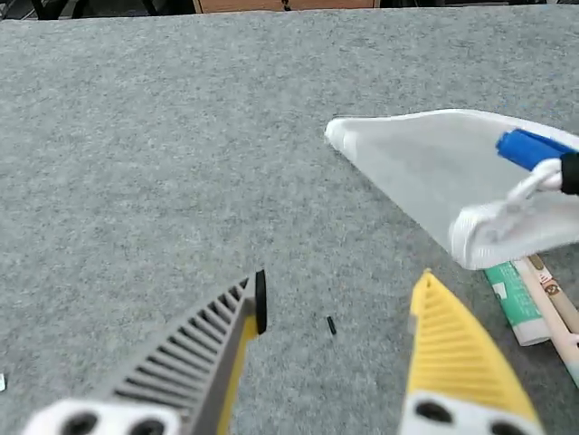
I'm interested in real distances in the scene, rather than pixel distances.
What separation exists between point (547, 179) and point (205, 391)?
15.3 cm

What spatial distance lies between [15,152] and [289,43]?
0.982 ft

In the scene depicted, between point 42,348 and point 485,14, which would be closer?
point 42,348

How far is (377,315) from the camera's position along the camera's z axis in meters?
0.29

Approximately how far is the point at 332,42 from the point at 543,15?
9.20 inches

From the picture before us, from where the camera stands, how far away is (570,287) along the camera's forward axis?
288mm

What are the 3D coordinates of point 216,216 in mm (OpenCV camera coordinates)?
(-59, -2, 340)

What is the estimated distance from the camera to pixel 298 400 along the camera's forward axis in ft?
0.86

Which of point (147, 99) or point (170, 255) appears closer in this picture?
point (170, 255)

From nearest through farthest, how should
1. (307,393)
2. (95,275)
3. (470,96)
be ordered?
(307,393)
(95,275)
(470,96)

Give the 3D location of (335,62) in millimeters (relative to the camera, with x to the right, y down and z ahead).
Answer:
(50, -164, 432)

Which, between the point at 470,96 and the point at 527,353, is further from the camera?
the point at 470,96

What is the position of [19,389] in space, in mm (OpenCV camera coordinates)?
(-181, 115, 275)

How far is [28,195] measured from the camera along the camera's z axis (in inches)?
14.27

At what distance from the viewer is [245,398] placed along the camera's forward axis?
26.3cm

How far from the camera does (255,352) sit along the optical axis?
27.8cm

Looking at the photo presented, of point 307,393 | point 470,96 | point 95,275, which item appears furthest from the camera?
point 470,96

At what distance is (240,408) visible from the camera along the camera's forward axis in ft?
0.85

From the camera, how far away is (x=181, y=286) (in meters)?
0.31

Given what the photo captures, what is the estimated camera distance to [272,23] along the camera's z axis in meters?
0.48

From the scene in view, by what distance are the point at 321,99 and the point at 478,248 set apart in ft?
0.88

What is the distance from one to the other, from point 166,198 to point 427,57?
300mm

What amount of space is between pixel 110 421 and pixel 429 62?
439 mm
